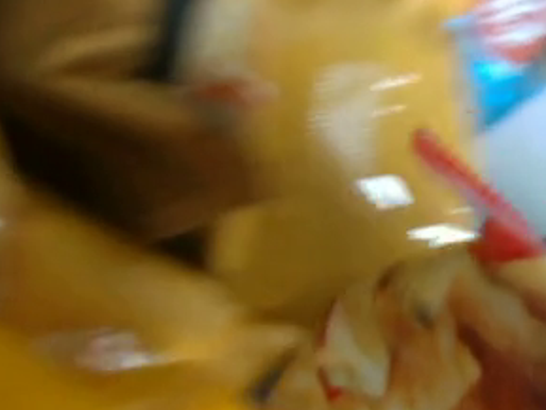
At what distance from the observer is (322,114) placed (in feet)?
0.511

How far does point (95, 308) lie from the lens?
131mm

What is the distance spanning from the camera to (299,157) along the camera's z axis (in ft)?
0.509

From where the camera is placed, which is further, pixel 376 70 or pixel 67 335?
pixel 376 70

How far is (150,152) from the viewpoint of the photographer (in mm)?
137

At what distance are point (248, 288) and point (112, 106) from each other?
1.46 inches

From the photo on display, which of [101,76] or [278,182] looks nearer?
[101,76]

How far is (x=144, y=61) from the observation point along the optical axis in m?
0.133

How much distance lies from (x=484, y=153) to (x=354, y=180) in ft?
0.303

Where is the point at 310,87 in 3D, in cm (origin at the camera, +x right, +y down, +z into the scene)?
(0.5, -1.6, 15.4)

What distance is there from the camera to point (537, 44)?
234 millimetres

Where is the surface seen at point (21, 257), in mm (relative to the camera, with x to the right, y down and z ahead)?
(-28, 6, 125)

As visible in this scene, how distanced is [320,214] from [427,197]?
0.020 metres

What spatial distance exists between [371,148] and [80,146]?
45 mm

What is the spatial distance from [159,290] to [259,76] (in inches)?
1.21

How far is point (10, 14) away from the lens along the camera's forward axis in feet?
0.422

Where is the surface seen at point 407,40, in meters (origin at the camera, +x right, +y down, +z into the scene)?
(0.019, -0.024, 0.167)

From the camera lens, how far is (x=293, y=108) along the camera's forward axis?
0.152m

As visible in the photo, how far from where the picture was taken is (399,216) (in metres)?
0.167

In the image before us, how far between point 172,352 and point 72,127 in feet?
0.096
